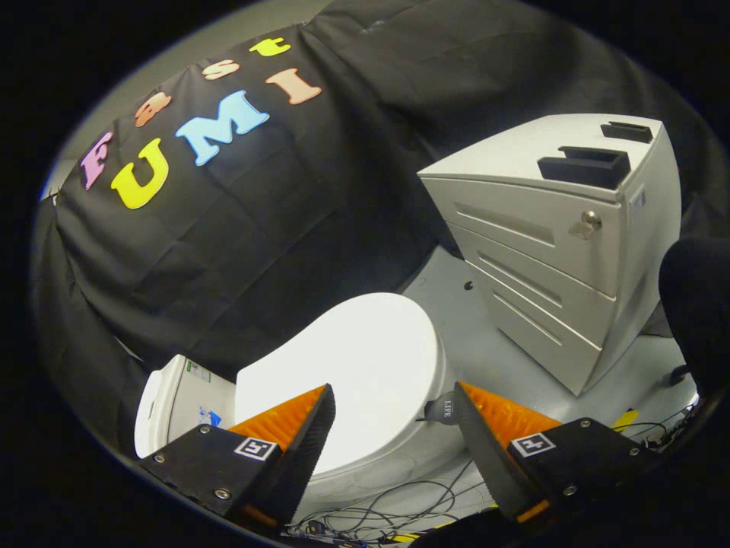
the grey floor at (489, 350) distance to camera - 61.5 cm
less depth (the white drawer cabinet at (557, 251) vs the surface at (313, 309)) - the white drawer cabinet at (557, 251)
the surface at (285, 154) depth (from camera) - 89.6 cm
Euclidean distance the surface at (557, 183) to the white drawer cabinet at (557, 251) - 9.5 cm
depth of the surface at (314, 227) - 102.2 cm
the surface at (422, 300) camera distance - 100.6 cm
the grey floor at (489, 350) → the surface at (314, 227) length - 84.1 cm
the surface at (258, 312) camera distance - 101.8 cm
